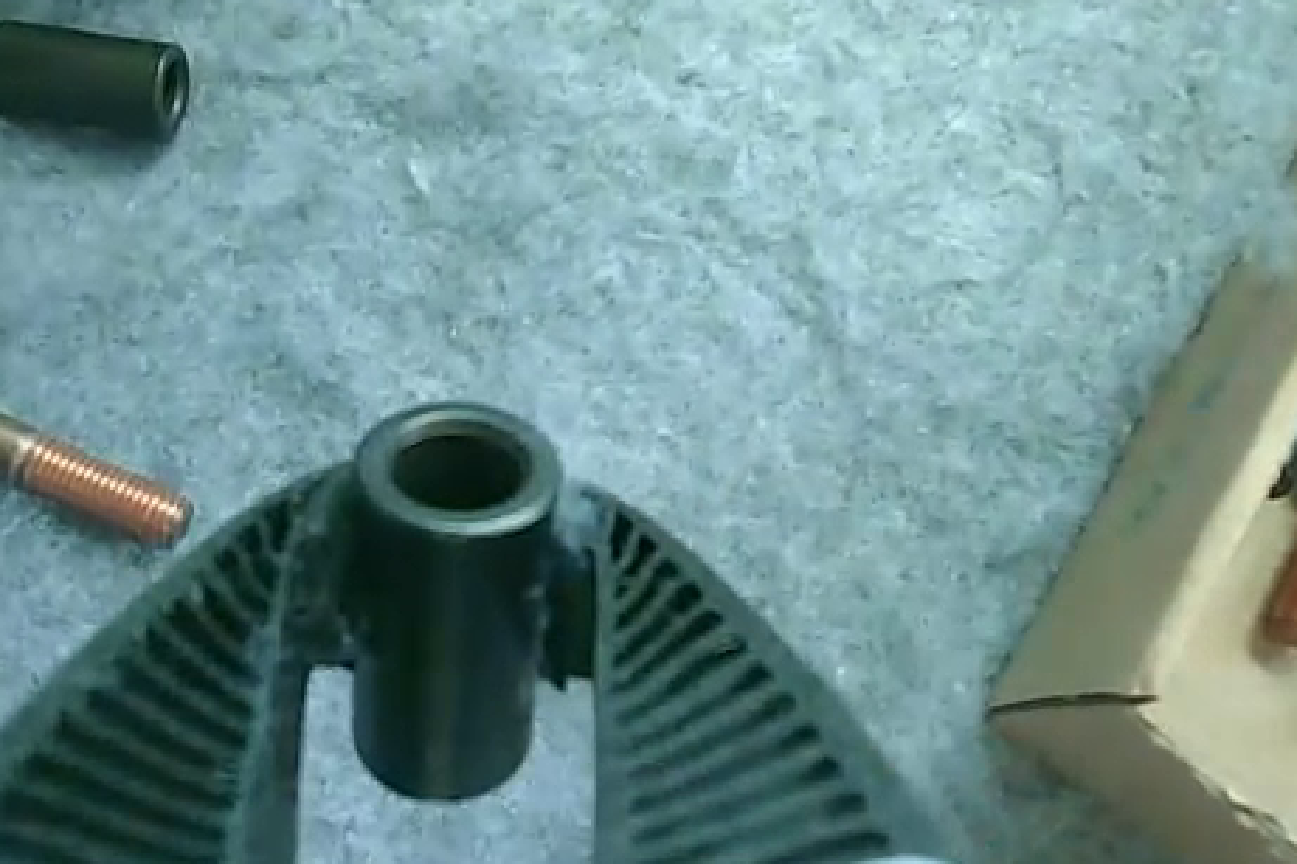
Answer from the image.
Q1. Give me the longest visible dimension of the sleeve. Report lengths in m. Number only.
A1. 0.038

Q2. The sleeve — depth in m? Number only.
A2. 0.109

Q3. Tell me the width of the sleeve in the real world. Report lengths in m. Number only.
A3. 0.020

